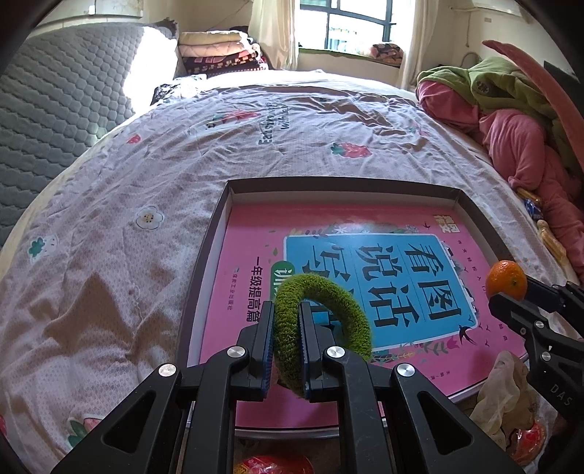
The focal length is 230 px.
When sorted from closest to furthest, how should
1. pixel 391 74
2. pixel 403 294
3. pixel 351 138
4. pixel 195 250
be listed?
pixel 403 294
pixel 195 250
pixel 351 138
pixel 391 74

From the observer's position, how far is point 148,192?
245 millimetres

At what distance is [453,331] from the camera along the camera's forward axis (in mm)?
138

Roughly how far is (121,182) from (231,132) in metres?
0.214

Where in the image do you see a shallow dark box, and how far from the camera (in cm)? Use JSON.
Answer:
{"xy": [343, 184], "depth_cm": 23.5}

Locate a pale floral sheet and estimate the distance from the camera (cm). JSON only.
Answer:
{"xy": [109, 255], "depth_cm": 17.1}

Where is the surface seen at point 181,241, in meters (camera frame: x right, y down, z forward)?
(-0.104, -0.009, 0.203)

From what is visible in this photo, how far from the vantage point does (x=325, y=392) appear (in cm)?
6.2

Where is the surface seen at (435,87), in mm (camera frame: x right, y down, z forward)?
(583, -648, 574)

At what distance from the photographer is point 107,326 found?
142 mm

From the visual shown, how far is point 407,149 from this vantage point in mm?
368

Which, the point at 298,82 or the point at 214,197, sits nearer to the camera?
the point at 214,197

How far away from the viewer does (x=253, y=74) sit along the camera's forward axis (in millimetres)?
961

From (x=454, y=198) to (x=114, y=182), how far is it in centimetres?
50.3

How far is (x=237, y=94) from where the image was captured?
569 mm

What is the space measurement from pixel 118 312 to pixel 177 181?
0.595ft

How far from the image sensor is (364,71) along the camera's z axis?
1.917 metres

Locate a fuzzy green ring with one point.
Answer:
(321, 321)

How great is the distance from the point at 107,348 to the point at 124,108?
96.6cm

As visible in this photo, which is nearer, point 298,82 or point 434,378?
point 434,378
